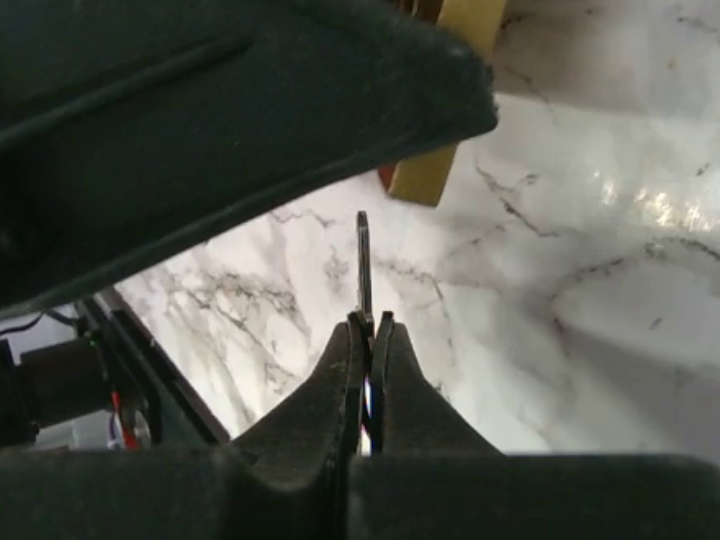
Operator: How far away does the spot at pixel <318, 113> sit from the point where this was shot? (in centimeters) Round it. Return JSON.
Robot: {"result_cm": 9}
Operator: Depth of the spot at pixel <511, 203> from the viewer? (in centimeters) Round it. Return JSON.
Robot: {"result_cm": 15}
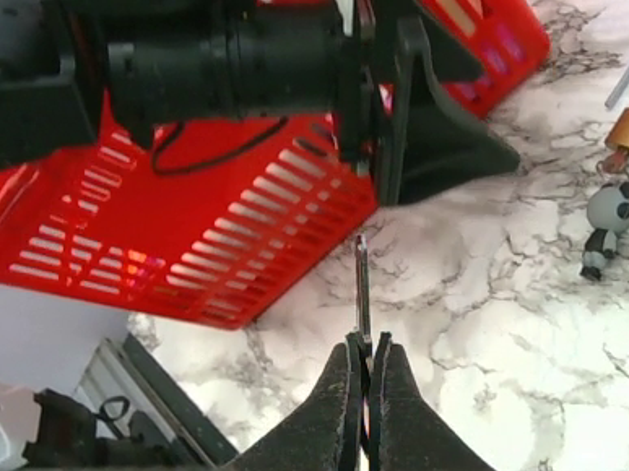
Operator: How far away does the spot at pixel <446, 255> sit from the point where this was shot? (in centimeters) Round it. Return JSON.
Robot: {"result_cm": 45}
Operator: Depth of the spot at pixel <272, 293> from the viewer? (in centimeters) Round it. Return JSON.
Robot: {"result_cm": 58}
